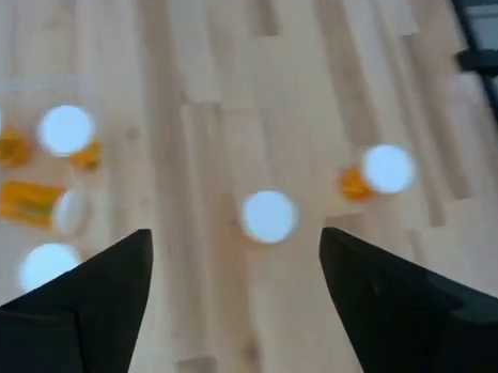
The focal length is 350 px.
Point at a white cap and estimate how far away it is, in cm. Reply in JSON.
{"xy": [67, 128], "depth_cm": 30.1}
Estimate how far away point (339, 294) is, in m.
0.095
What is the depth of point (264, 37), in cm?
41.9
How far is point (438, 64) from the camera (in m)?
0.423
